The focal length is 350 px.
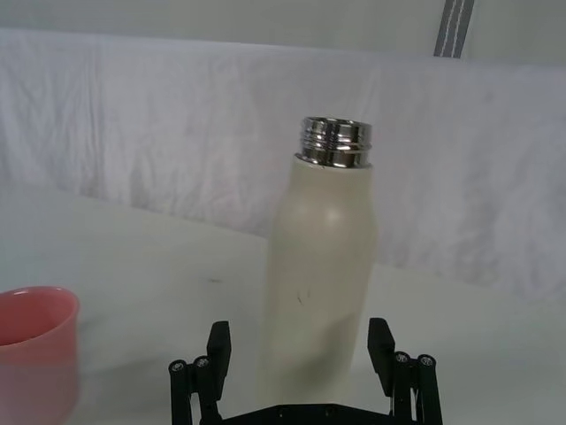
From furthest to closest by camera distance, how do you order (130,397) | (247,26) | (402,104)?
(247,26)
(402,104)
(130,397)

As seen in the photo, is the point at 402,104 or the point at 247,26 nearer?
the point at 402,104

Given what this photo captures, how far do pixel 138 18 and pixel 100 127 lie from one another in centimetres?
28.4

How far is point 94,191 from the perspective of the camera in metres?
0.754

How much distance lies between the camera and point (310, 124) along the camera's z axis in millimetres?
187

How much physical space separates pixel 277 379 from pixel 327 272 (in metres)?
0.089

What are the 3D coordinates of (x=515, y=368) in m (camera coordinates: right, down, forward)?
(0.236, 0.155, 0.356)

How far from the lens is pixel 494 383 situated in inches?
13.07

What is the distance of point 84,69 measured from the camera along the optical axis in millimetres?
677

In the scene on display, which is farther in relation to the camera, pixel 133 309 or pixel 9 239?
pixel 9 239

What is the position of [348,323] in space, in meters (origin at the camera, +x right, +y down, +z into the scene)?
(0.037, 0.064, 0.210)

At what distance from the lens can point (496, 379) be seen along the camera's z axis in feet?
1.107

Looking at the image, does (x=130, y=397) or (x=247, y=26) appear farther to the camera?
(x=247, y=26)

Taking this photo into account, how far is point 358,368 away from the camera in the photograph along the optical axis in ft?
1.102

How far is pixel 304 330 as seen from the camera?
0.671 feet

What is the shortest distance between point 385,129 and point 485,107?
140mm

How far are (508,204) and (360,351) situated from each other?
1.112ft

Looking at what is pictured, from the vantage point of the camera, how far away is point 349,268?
192mm

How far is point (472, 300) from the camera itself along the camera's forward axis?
48.2cm

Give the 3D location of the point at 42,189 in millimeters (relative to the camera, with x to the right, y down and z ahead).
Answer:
(-518, -60, 730)

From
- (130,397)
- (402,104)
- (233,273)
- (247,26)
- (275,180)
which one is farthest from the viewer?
(247,26)

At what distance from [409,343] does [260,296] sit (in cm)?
17.9

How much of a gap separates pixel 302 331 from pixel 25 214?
0.614 meters
